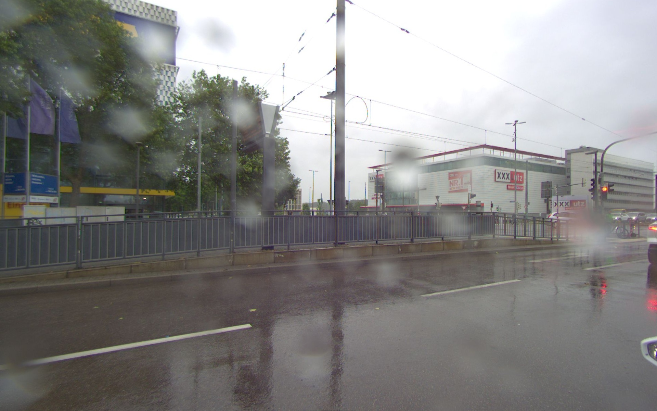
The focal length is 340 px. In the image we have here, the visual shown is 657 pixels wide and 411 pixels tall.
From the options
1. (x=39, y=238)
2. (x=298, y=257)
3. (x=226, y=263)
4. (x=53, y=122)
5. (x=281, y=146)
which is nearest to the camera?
(x=39, y=238)

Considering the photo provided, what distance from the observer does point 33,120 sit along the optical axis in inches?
966

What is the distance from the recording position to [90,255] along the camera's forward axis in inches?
253

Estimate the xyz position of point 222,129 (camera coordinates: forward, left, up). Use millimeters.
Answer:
(38341, 12352, 8527)

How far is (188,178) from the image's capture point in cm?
3693

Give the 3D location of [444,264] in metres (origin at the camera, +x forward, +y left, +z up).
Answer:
(11.43, -3.85, -1.85)

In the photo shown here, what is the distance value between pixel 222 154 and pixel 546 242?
1274 inches

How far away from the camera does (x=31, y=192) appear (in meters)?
24.7

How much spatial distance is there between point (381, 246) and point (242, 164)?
1056 inches

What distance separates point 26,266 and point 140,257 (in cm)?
180

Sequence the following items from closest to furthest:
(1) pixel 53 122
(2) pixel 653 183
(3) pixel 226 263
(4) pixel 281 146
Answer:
(3) pixel 226 263 < (2) pixel 653 183 < (1) pixel 53 122 < (4) pixel 281 146

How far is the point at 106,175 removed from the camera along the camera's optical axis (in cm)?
4770

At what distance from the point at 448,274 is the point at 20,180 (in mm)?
29899

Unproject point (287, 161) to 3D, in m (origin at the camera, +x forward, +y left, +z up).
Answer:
(40.98, 5.33, 5.46)

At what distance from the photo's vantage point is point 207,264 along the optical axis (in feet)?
24.2

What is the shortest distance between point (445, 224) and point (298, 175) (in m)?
50.3

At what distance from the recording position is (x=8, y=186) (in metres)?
25.2

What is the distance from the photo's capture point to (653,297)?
31.0 ft

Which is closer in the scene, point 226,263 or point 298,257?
point 226,263

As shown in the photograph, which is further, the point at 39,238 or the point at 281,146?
the point at 281,146

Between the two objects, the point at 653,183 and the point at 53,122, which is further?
the point at 53,122

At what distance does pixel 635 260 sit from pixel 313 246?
9376 millimetres

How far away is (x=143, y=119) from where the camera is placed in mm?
29842
